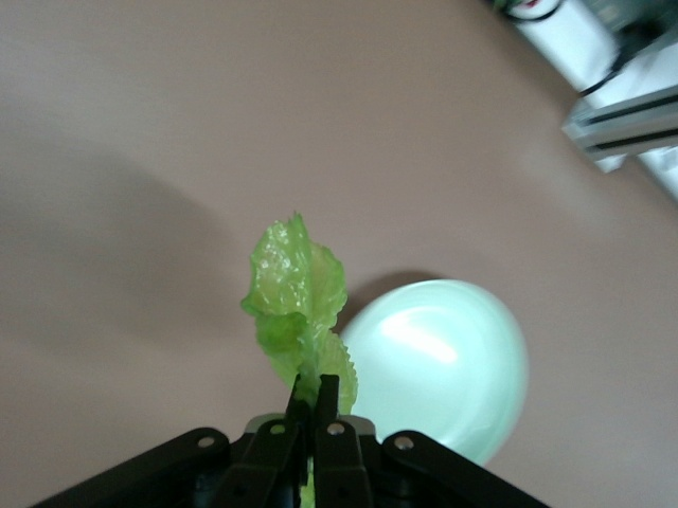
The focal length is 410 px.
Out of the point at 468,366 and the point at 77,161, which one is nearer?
the point at 77,161

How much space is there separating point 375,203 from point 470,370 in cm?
19.3

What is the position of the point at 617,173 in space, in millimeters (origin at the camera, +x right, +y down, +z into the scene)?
(309, -96, 457)

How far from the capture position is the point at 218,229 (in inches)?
13.03

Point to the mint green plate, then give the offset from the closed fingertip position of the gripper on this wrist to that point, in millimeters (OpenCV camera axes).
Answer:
[440, 370], offset (104, 46, 231)

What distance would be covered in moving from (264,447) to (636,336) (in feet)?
1.756

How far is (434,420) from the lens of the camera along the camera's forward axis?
39.9 centimetres

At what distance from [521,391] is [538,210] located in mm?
195

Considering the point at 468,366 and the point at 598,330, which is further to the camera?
the point at 598,330

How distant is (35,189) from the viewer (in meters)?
0.290

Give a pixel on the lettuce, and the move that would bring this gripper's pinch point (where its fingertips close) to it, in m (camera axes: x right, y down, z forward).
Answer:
(298, 302), offset (-0.006, -0.046, -0.013)

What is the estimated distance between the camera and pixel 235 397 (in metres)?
0.346

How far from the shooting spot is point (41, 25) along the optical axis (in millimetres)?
283

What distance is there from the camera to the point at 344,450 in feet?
0.347

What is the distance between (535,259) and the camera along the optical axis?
433 millimetres

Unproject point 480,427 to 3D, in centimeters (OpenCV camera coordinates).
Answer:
(13.7, 16.8, 40.6)

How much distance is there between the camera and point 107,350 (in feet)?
1.025

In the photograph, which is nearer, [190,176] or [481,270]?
[190,176]

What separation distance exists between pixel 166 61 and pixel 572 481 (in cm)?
59.9
